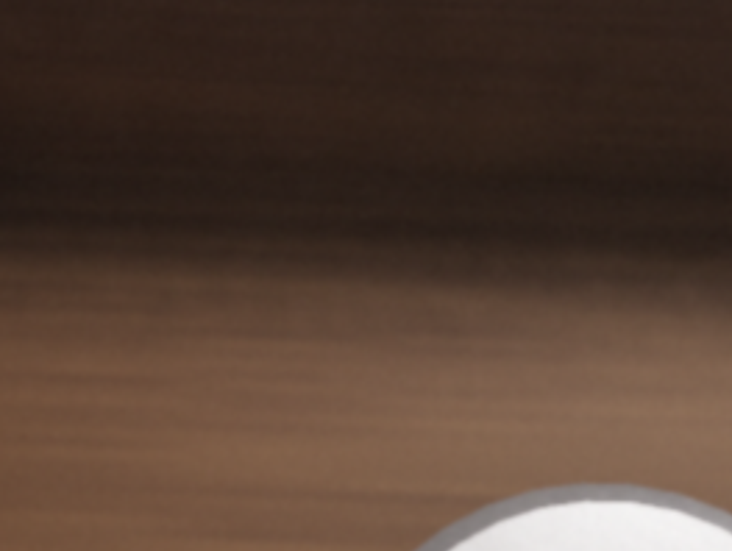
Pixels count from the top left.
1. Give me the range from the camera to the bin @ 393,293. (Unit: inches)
9.8 in
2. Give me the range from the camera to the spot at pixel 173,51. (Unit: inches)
8.8 in
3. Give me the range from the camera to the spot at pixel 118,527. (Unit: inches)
9.2 in
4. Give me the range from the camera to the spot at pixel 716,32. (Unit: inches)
8.1 in
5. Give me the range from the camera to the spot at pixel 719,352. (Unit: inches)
9.5 in
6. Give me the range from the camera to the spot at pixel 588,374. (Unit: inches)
9.5 in
